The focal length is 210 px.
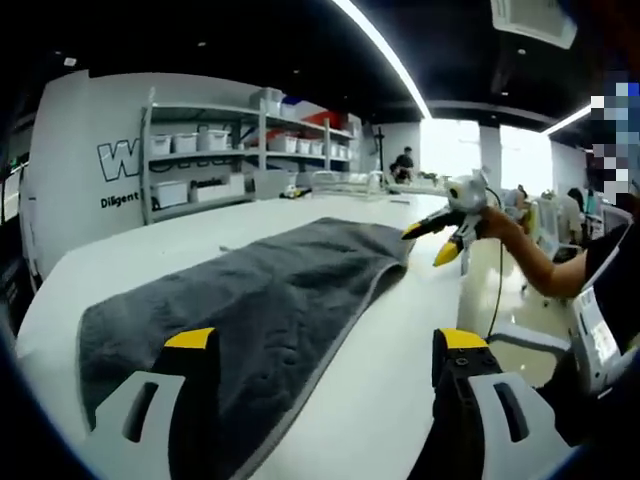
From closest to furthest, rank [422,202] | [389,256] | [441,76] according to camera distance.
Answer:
[389,256]
[422,202]
[441,76]

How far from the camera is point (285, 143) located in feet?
9.593

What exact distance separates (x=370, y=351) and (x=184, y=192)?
2.522m

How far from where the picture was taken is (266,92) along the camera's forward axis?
7.857ft

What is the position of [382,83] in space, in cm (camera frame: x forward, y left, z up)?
(348.5, -122.6, 329.2)

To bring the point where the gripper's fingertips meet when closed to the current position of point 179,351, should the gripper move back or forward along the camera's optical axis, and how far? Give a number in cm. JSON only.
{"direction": "back", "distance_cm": 5.2}

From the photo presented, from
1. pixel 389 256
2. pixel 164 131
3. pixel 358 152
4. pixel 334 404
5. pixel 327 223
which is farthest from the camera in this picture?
pixel 358 152

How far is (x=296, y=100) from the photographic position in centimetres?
369.1

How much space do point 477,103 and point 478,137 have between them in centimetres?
96.2

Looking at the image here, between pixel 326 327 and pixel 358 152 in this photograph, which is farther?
pixel 358 152

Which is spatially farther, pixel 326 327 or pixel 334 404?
pixel 326 327

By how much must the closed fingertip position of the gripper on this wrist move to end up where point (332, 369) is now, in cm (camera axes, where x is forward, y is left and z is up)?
(3.4, -0.9, -6.1)

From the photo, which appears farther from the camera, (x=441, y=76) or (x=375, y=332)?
(x=441, y=76)

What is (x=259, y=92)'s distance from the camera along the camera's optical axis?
2.453m

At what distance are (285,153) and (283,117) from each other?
0.560m

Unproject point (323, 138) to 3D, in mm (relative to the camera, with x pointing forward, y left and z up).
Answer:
(4223, 22, 2170)

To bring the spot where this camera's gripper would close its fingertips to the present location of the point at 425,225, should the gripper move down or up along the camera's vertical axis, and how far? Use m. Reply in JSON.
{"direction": "up", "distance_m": 0.079}

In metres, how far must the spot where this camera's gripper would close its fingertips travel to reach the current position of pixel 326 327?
0.089

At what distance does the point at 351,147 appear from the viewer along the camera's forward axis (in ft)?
16.047

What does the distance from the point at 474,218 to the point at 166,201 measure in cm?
250.5

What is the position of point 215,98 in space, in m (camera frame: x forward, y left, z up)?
(2.300, 1.594, 2.059)

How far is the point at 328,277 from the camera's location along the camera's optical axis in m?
0.276

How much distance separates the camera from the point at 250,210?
3.304 ft

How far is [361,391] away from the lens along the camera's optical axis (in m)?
0.134

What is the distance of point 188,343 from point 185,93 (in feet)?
10.741

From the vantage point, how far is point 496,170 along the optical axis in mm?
4022

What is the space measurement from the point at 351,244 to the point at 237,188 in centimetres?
253.9
